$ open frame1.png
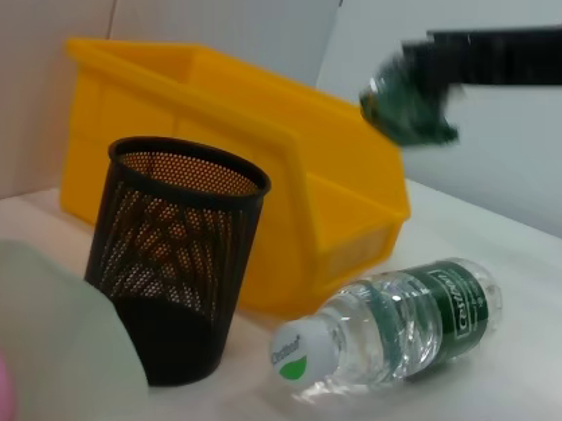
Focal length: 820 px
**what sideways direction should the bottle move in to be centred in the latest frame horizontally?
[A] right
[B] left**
B

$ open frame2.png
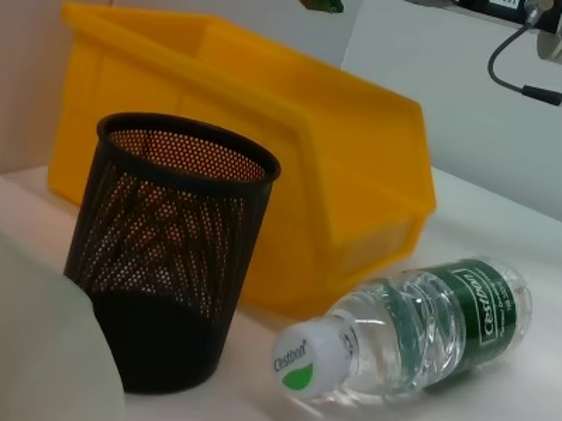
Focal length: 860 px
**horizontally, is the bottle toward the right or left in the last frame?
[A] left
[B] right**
B

